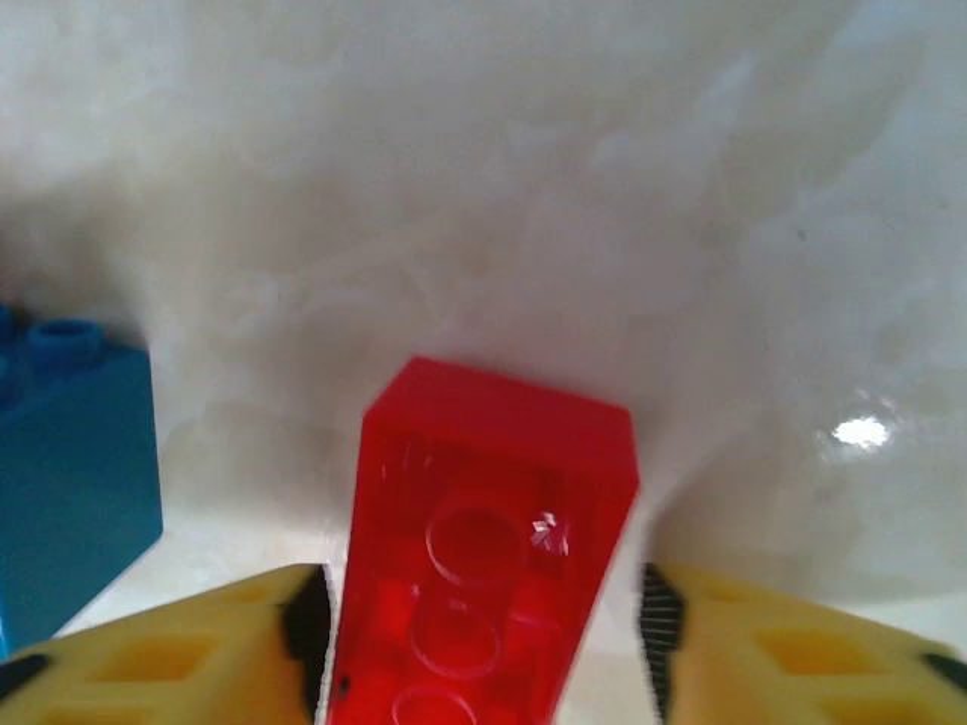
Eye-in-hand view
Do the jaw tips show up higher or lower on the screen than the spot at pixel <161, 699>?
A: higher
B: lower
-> A
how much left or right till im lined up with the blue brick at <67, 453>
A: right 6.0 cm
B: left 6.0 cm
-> B
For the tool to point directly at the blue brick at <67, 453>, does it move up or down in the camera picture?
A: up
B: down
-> A
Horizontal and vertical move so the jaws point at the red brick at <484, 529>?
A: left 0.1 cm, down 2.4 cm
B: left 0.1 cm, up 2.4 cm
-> B
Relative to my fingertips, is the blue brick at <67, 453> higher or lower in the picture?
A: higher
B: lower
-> A
